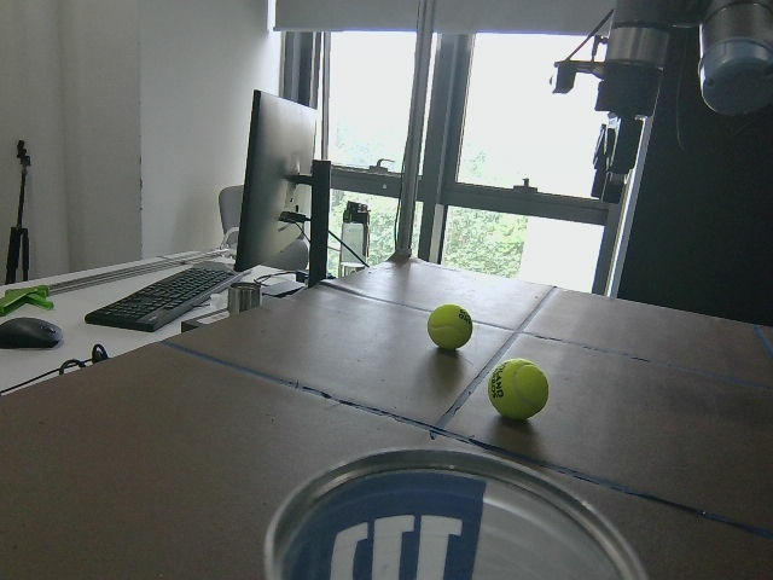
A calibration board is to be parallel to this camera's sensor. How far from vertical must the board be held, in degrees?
~15°

